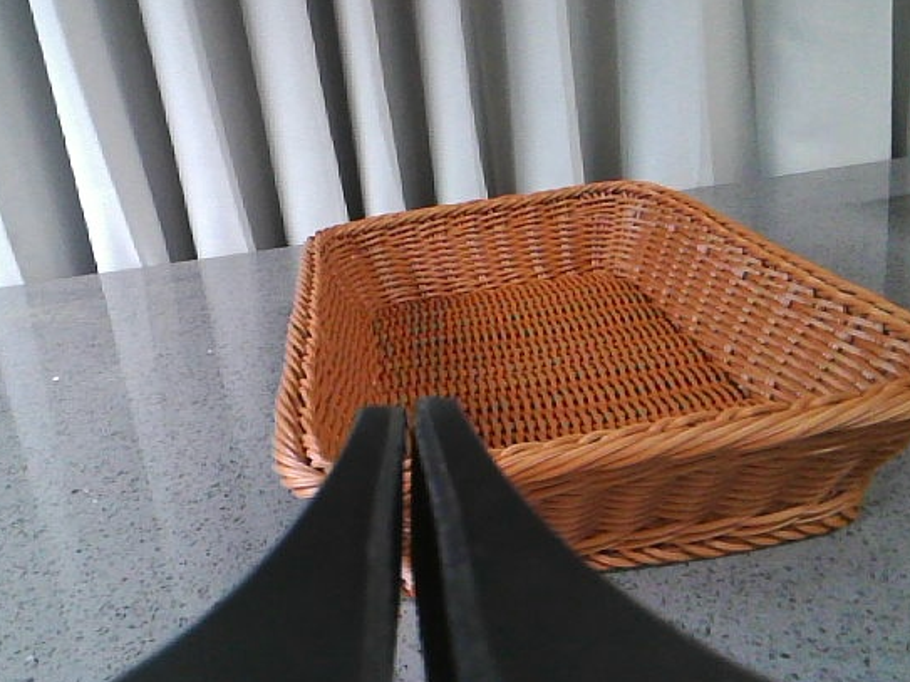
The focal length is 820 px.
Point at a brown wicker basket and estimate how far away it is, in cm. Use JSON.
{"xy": [823, 421], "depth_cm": 24.9}
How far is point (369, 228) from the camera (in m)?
0.551
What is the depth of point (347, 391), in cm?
36.7
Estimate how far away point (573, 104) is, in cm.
74.5
